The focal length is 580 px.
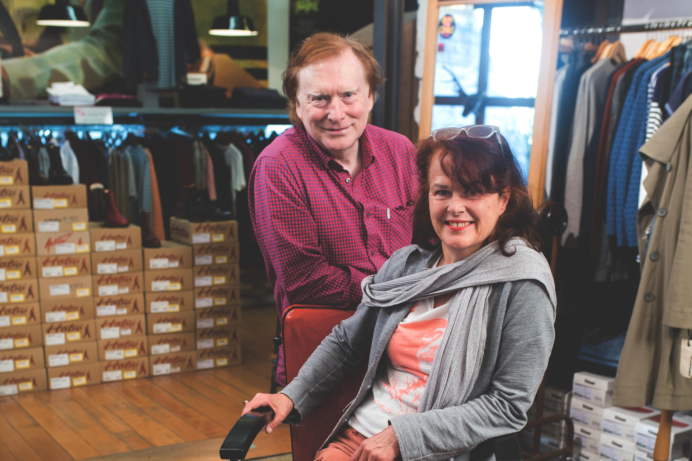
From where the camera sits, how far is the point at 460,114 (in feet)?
10.3

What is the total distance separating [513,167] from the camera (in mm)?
1416

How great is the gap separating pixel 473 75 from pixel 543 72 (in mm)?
457

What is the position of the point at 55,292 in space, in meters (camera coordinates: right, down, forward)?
(-1.87, 0.40, 3.74)

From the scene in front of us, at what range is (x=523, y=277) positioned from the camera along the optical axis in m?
1.31

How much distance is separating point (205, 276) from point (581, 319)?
2.46 metres

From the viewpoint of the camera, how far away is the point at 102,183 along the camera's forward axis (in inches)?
193

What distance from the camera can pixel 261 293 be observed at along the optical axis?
571 centimetres

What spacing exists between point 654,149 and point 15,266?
11.8ft

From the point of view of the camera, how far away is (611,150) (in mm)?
2900

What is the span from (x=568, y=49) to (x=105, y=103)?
349cm

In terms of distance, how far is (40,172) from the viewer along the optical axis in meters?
3.74

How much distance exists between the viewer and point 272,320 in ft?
17.4

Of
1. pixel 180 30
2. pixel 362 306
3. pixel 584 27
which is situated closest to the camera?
pixel 362 306

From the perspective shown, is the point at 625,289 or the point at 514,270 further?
the point at 625,289

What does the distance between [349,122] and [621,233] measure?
5.57 feet

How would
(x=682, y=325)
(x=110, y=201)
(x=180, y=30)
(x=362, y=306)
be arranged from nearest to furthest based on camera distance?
(x=362, y=306) < (x=682, y=325) < (x=110, y=201) < (x=180, y=30)

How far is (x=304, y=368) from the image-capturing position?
1627 millimetres

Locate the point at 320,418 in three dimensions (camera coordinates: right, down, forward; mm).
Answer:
(-75, 556, 1715)

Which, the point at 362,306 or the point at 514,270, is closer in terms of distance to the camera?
the point at 514,270

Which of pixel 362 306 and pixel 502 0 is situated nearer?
pixel 362 306

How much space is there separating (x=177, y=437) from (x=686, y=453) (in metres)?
2.47

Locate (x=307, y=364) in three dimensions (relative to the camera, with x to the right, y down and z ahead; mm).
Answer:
(-109, 376, 1635)
